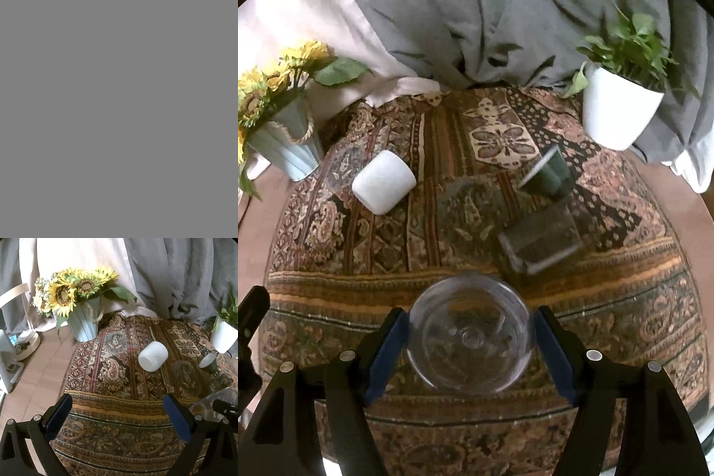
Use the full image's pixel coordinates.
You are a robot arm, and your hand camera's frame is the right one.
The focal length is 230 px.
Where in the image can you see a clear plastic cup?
(470, 335)

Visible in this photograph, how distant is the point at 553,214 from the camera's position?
0.198 metres

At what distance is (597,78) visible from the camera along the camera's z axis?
24.1cm

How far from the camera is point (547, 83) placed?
14.51 inches

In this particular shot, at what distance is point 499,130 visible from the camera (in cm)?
36.6

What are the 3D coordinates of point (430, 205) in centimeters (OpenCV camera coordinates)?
(-5.8, -4.3, 28.9)

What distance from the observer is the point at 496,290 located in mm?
102

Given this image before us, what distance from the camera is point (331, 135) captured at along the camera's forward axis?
15.60 inches

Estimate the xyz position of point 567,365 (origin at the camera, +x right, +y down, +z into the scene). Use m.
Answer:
(0.033, 0.045, 0.067)

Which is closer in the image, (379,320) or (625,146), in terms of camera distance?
(379,320)

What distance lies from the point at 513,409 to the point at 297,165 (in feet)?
1.696

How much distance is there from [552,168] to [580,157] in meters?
0.131

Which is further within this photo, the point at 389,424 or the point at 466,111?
the point at 466,111

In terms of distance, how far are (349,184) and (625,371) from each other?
15.64 inches

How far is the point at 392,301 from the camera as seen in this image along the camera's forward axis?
0.229 metres

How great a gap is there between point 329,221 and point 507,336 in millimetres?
318

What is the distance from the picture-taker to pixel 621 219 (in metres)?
0.266
